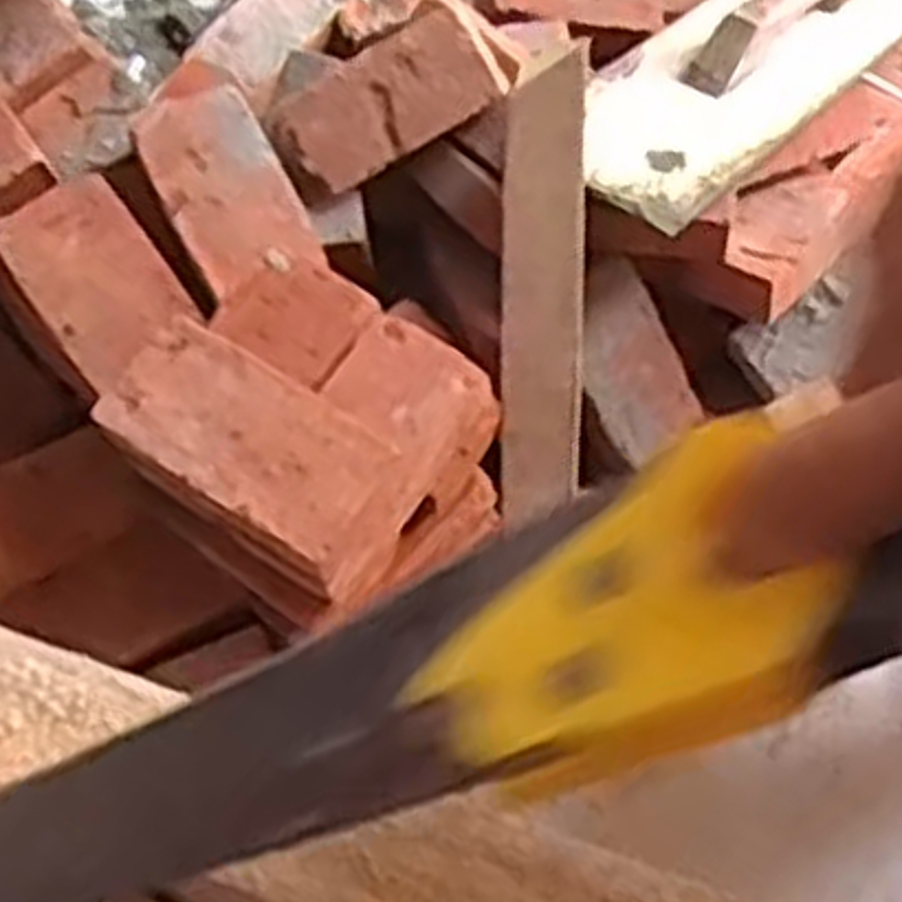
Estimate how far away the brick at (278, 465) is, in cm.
85.9
